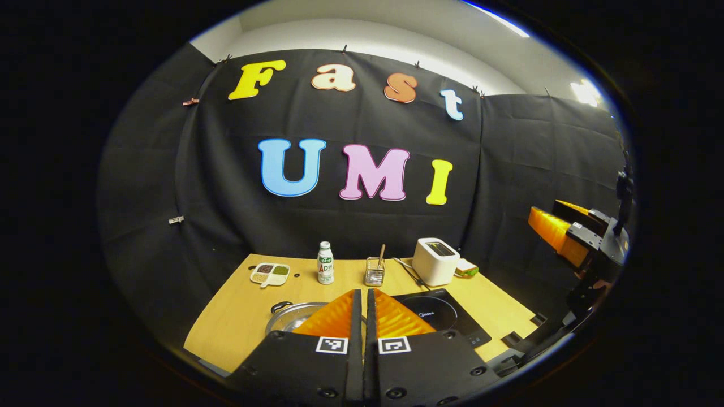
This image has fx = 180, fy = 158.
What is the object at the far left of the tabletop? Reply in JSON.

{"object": "small divided dish"}

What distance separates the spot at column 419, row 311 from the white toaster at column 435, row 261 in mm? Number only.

247

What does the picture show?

A fisheye view from a gripper with orange fingers, facing a wooden table with a bottle, a divided dish, a white appliance and a cooktop, in front of a black curtain with colourful letters.

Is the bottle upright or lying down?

The bottle is standing upright.

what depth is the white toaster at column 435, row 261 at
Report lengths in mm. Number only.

632

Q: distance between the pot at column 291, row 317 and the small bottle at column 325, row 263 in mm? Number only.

288

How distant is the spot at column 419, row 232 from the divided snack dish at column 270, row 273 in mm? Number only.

845

